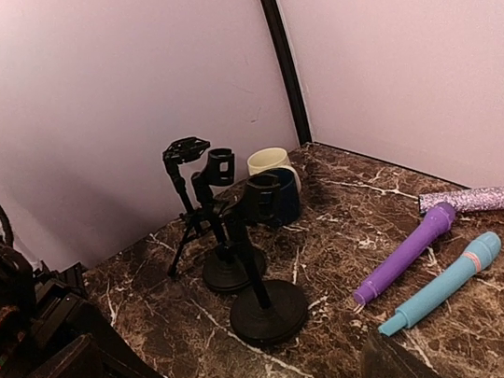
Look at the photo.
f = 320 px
Operator: If the next step is grabbing the teal microphone, which way, left or right in the camera image, should the gripper head? Answer in JSON.
Robot: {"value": "right"}
Operator: In the camera's view, shifting the gripper which way, right or left, would narrow the sideways gap to the teal microphone? Answer in JSON.
Robot: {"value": "right"}
